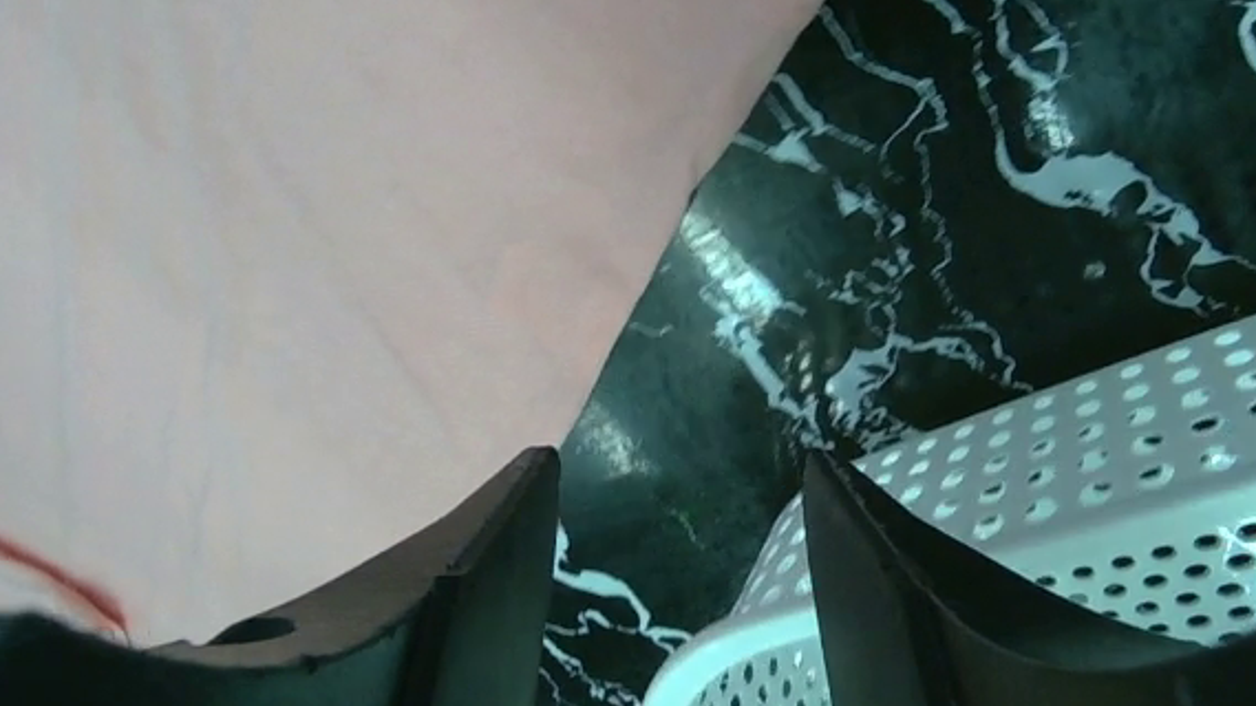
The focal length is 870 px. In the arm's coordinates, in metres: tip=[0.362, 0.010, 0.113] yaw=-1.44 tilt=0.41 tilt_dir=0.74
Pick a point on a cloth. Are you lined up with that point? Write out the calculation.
Cloth: pixel (354, 107)
Spot straight below the gripper: (774, 237)
Offset right in the image ≈ -0.120 m
Offset up in the image ≈ 0.031 m
Image right, in the arm's axes = (cos(yaw), sin(yaw)) = (cos(-1.44), sin(-1.44)) = (0.130, -0.991)
Image up, in the arm's axes = (-sin(yaw), cos(yaw)) = (0.991, 0.130)
Move = offset right × image right + offset up × image up = -0.120 × (0.130, -0.991) + 0.031 × (0.991, 0.130) = (0.015, 0.123) m
Goal = tip + move = (0.362, 0.010) + (0.015, 0.123) = (0.377, 0.133) m
Length of the move = √(0.015² + 0.123²) = 0.124 m
Lined up (within 0.02 m)? 0.124 ≥ 0.02, so no
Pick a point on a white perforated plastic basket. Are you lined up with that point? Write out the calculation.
White perforated plastic basket: pixel (1193, 490)
Spot straight below the gripper: (774, 237)
Offset right in the image ≈ 0.088 m
Offset up in the image ≈ -0.006 m
Image right, in the arm's axes = (cos(yaw), sin(yaw)) = (cos(-1.44), sin(-1.44)) = (0.130, -0.991)
Image up, in the arm's axes = (-sin(yaw), cos(yaw)) = (0.991, 0.130)
Move = offset right × image right + offset up × image up = 0.088 × (0.130, -0.991) + (-0.006) × (0.991, 0.130) = (0.005, -0.088) m
Goal = tip + move = (0.362, 0.010) + (0.005, -0.088) = (0.367, -0.078) m
Length of the move = √(0.005² + (-0.088)²) = 0.088 m
Lined up (within 0.02 m)? 0.088 ≥ 0.02, so no
